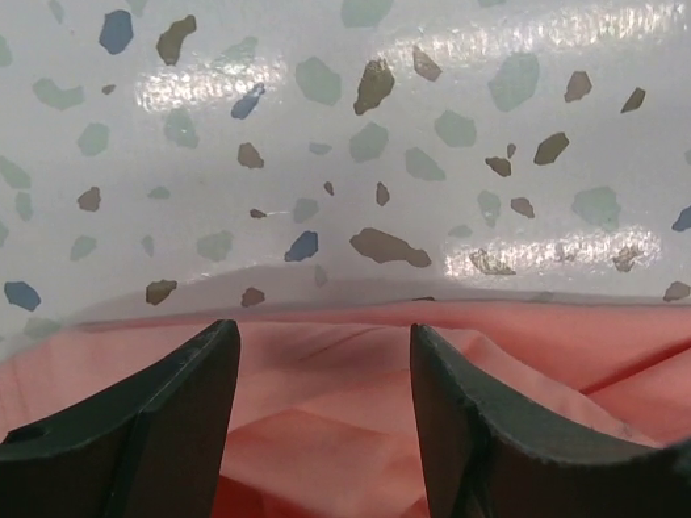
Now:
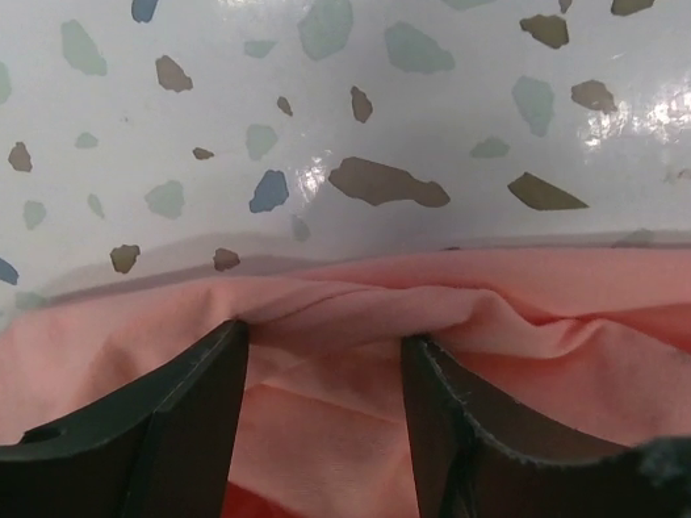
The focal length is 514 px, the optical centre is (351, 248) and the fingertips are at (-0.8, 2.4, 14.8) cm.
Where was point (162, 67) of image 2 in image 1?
[243, 150]
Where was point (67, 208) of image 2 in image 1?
[119, 245]
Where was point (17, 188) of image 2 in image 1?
[75, 224]
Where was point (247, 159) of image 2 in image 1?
[291, 221]
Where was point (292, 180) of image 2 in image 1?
[322, 240]
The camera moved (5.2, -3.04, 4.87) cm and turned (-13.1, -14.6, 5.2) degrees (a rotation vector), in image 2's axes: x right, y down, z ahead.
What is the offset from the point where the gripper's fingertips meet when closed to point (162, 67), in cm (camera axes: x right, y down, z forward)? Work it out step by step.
Match in image 1: (243, 150)
Lens distortion: small
With the camera's turn undone = (243, 150) rotated by (13.1, 14.6, -5.2) degrees = (359, 29)
Parallax in x = 359 − 162 = 197 px
Pixels from centre = 359 − 351 = 8 px
Depth = (focal length × move right − pixels from centre × move ahead) ÷ parallax = (514 × 5.2 − 8 × 4.87) ÷ 197 = (2672.8 − 38.96) ÷ 197 = 2633.84 ÷ 197 = 13.4 cm
Right of the camera = (x − centre x) × depth ÷ focal length = (162 − 351) × 13.4 ÷ 514 = -4.9 cm
Down from the camera = (y − centre y) × depth ÷ focal length = (67 − 248) × 13.4 ÷ 514 = -4.7 cm
From the fingertips = (right, down, depth) − fingertips = (-4.9, -4.7, 13.4) − (-0.8, 2.4, 14.8) = (-4.1, -7.1, -1.4) cm
Between the fingers? no
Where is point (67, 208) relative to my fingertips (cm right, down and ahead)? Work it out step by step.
Match in image 1: (119, 245)
Lens distortion: small
With the camera's turn undone = (119, 245) rotated by (13.1, 14.6, -5.2) degrees = (256, 144)
Parallax in x = 256 − 67 = 189 px
Pixels from centre = 256 − 351 = -95 px
Depth = (focal length × move right − pixels from centre × move ahead) ÷ parallax = (514 × 5.2 − (-95) × 4.87) ÷ 189 = (2672.8 − (-462.65)) ÷ 189 = 3135.45 ÷ 189 = 16.6 cm
Right of the camera = (x − centre x) × depth ÷ focal length = (67 − 351) × 16.6 ÷ 514 = -9.2 cm
Down from the camera = (y − centre y) × depth ÷ focal length = (208 − 248) × 16.6 ÷ 514 = -1.3 cm
From the fingertips = (right, down, depth) − fingertips = (-9.2, -1.3, 16.6) − (-0.8, 2.4, 14.8) = (-8.4, -3.7, 1.8) cm
Between the fingers? no
